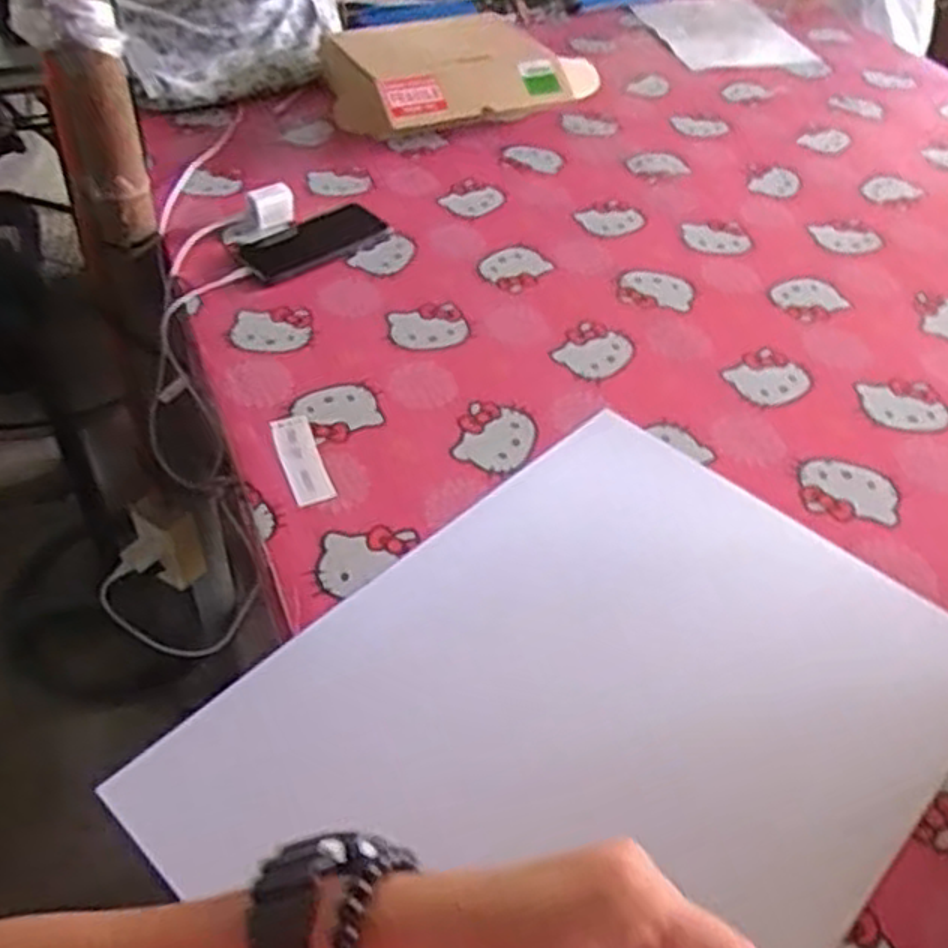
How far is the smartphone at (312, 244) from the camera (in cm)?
104.1
